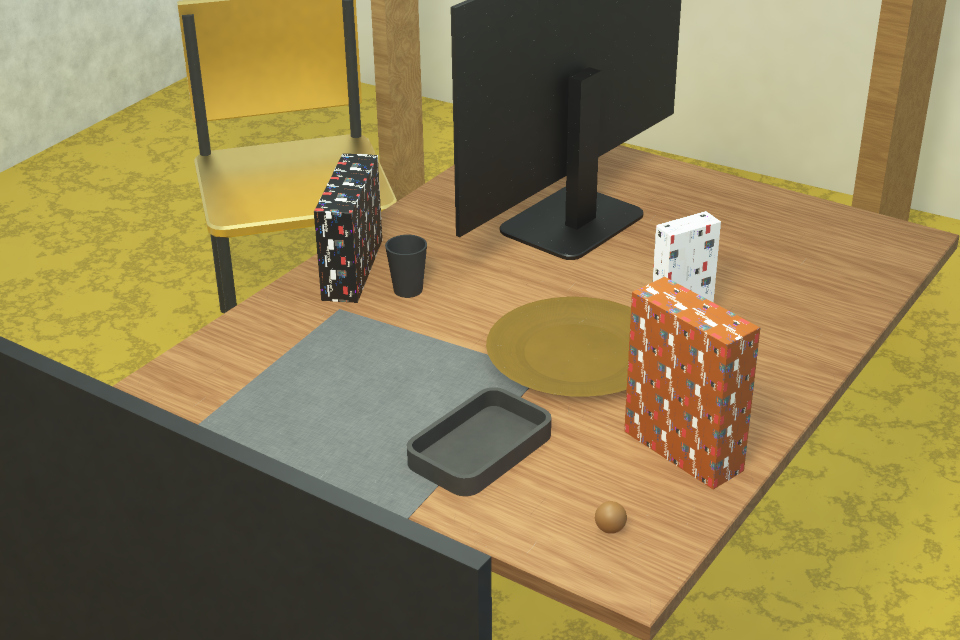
What's the depth of the plate at [564, 346] in this frame (feet)? Just the number.
Answer: 6.8
For the log: distance between the tray at [478, 441] and the ball at [610, 517] (feet)? Just the number.
Answer: 0.8
what's the real distance the plate at [564, 346] to the cup at [407, 264]
Measure in feet. Just the number.
Answer: 0.9
